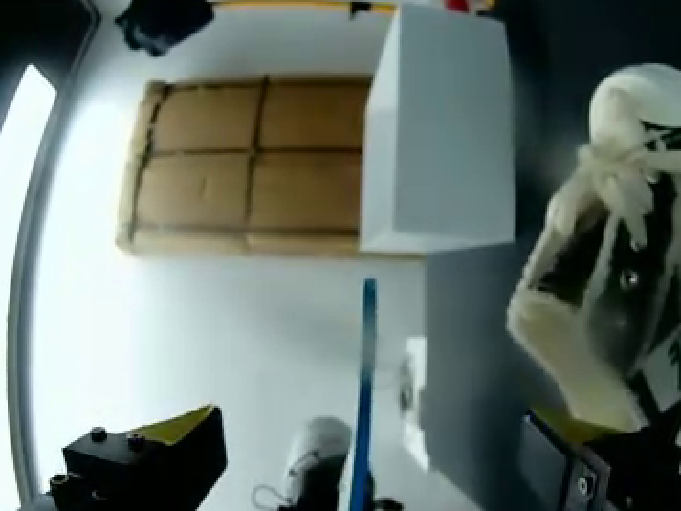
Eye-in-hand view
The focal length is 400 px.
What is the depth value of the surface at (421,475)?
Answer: ~1539 millimeters
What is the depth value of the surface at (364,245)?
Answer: ~734 millimeters
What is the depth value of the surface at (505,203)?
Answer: ~424 millimeters
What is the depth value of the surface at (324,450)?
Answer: ~385 millimeters
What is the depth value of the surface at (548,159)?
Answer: ~351 millimeters
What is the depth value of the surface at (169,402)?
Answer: ~1549 millimeters
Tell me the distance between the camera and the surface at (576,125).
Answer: ~298 millimeters
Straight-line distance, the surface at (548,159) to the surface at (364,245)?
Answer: ~421 millimeters
